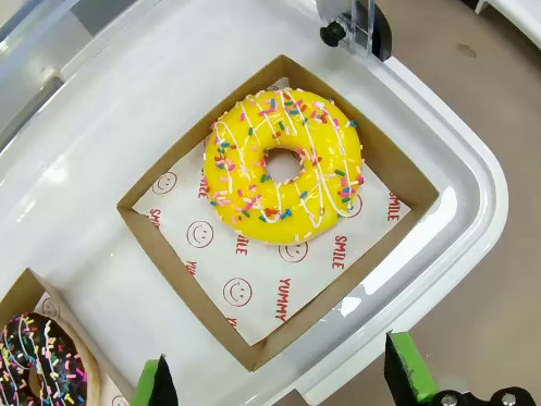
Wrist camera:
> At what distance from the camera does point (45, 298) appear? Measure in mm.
~252 mm
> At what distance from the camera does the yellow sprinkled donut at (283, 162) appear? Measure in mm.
~252 mm
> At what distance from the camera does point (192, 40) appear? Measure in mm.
~286 mm
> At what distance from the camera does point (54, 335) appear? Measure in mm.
~218 mm
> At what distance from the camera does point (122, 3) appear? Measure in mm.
~270 mm
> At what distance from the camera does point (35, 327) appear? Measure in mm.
~219 mm
